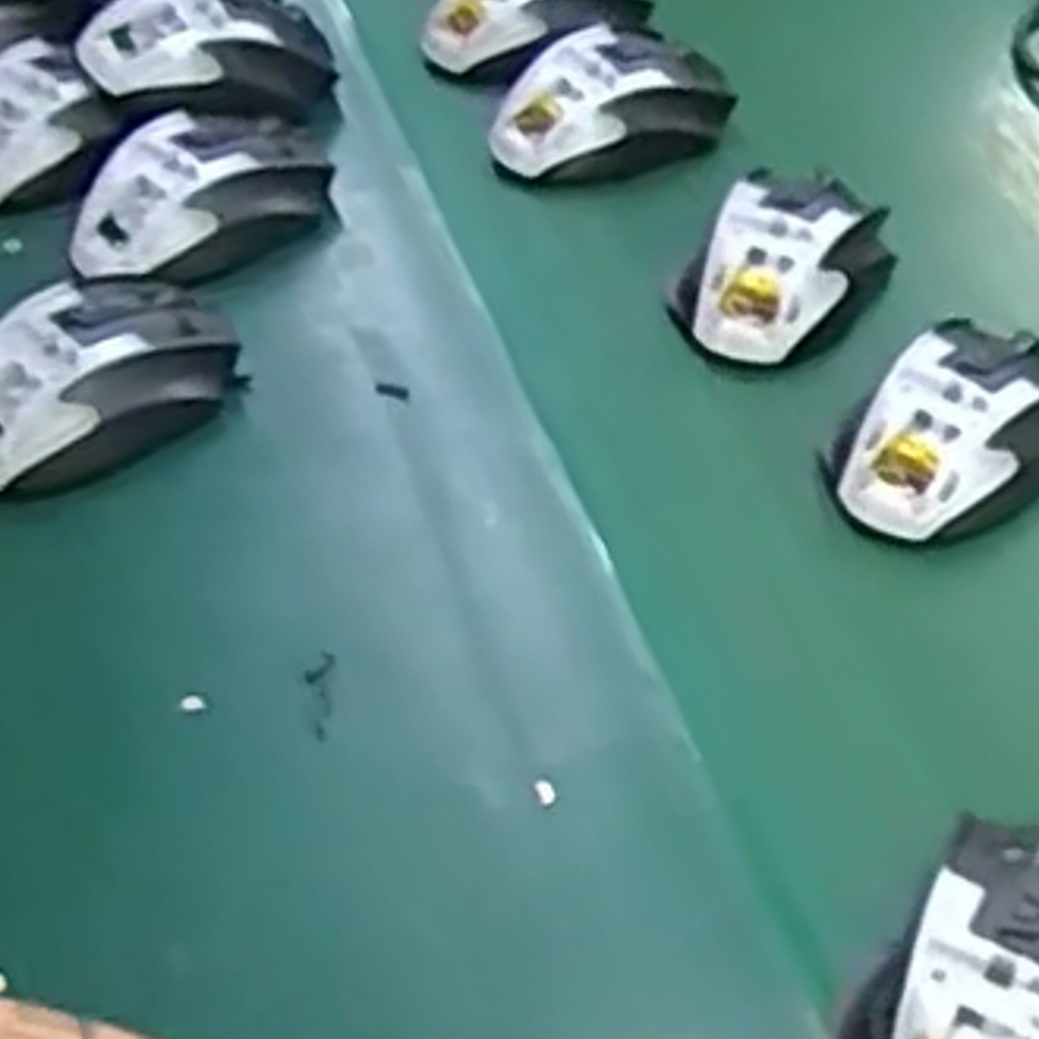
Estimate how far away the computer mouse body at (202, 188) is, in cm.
77.0
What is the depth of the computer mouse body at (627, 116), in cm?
84.3
